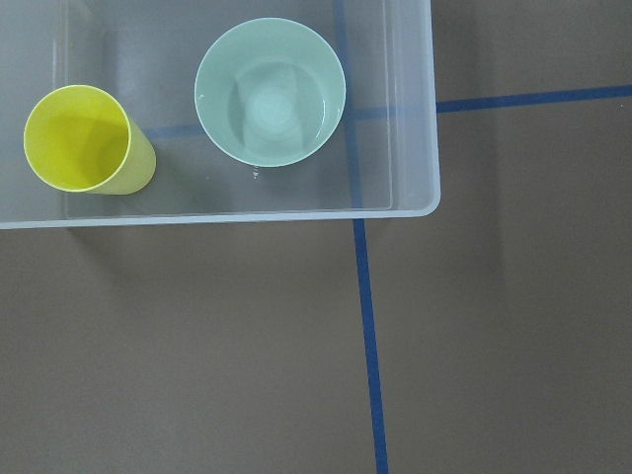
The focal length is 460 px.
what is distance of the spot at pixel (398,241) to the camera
Approximately 0.402 m.
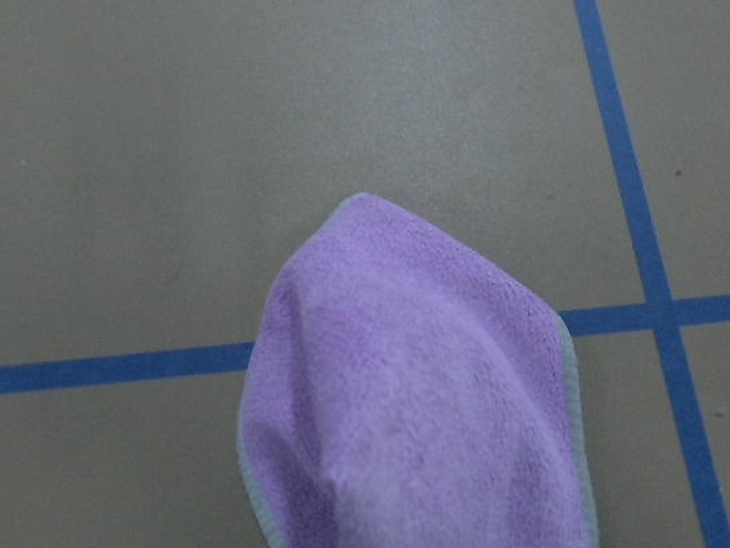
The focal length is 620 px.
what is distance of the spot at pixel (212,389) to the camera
Approximately 0.230 m.
